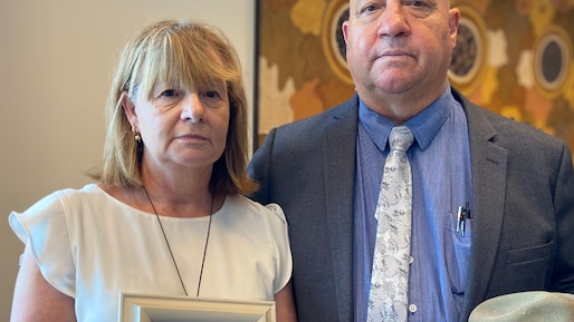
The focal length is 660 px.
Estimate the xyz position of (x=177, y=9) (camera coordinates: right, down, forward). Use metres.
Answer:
(-0.39, -0.54, 2.41)

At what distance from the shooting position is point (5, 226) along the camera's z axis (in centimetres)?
205

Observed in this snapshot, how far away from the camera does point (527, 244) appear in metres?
1.39

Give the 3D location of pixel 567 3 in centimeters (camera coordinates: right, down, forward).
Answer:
(172, -96, 401)

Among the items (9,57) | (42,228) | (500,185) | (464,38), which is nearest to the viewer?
(42,228)

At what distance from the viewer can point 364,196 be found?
146 centimetres

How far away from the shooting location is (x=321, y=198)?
1.43 meters

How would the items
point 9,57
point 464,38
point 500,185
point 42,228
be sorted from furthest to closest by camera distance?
1. point 464,38
2. point 9,57
3. point 500,185
4. point 42,228

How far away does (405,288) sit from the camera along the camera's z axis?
1.36 m

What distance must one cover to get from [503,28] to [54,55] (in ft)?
8.22

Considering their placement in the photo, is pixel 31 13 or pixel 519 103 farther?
pixel 519 103

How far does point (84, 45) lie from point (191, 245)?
3.82 feet

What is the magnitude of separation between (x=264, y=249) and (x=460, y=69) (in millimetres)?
2393

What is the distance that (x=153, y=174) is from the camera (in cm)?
131

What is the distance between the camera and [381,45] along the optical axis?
142cm

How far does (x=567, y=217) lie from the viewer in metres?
1.48

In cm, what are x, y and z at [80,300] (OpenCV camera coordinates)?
(-37, 25, 118)

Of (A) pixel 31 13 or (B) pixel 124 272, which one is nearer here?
(B) pixel 124 272

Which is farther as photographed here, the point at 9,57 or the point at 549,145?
the point at 9,57

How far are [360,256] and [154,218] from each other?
441 millimetres

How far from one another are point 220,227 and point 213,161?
0.48 feet

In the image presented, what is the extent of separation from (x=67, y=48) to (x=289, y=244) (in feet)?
3.82

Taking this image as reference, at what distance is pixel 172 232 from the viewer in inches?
50.7
